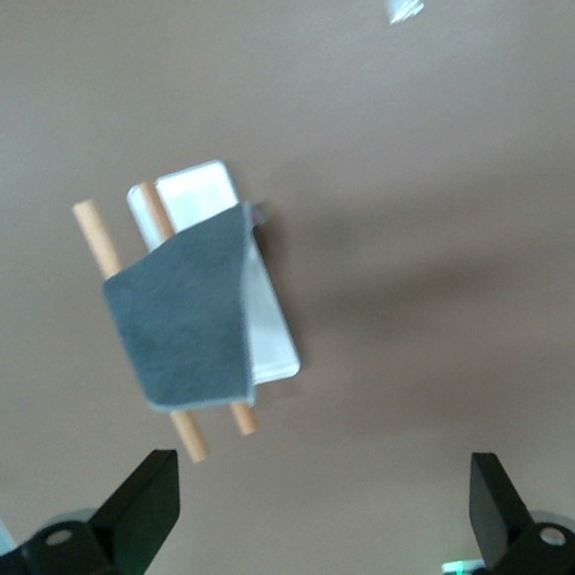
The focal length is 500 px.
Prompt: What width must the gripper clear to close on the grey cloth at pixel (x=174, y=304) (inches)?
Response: 4.0

